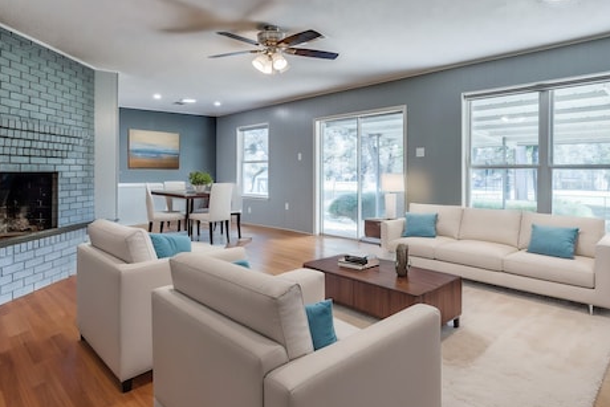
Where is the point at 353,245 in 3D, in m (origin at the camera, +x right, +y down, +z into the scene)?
(0.74, 0.63, 6.06)

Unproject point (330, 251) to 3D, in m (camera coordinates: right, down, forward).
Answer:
(0.37, 0.67, 5.68)

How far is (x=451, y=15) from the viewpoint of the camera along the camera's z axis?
328cm

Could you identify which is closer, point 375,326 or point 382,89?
point 375,326

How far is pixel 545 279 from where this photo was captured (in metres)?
3.52

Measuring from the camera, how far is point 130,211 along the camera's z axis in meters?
7.93

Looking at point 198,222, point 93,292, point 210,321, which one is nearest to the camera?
point 210,321

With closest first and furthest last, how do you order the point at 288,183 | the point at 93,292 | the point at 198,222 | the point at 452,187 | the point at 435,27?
1. the point at 93,292
2. the point at 435,27
3. the point at 452,187
4. the point at 198,222
5. the point at 288,183

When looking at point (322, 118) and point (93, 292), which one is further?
point (322, 118)

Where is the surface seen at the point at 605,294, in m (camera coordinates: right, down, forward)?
(2.40, 0.72, 3.24)

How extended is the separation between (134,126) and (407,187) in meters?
5.83

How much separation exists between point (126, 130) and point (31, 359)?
6407 millimetres

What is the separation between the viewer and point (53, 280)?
4067 mm

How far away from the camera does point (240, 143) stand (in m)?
8.74

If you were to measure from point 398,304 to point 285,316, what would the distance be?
180cm

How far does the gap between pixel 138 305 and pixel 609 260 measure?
3472 mm

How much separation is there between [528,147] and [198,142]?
6.91 meters

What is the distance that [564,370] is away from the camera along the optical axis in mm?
2426

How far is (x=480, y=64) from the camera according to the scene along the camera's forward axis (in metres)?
4.74

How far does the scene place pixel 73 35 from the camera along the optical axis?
3.64 meters

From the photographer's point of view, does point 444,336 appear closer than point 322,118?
Yes

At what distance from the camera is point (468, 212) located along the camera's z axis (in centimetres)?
452

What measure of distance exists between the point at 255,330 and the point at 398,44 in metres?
3.69
